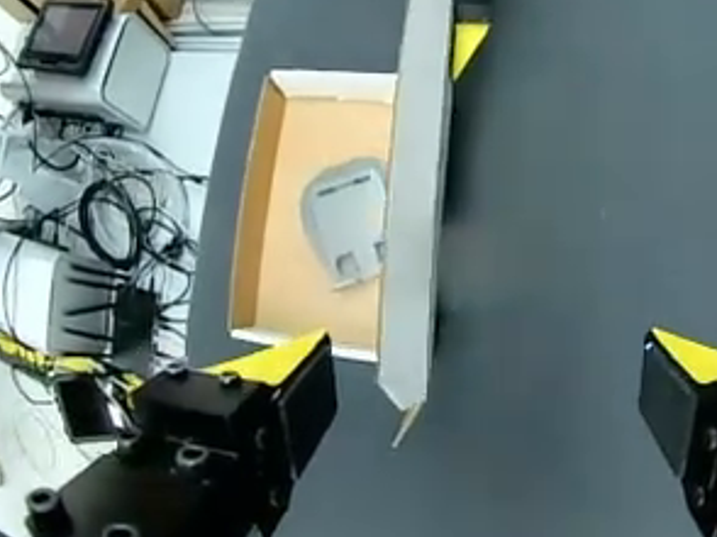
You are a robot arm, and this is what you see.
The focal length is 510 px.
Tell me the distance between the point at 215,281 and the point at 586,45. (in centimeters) 35.9 cm
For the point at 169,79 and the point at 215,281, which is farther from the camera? the point at 169,79
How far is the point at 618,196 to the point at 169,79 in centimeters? 118.9 cm
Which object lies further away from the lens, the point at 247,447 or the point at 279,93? the point at 279,93
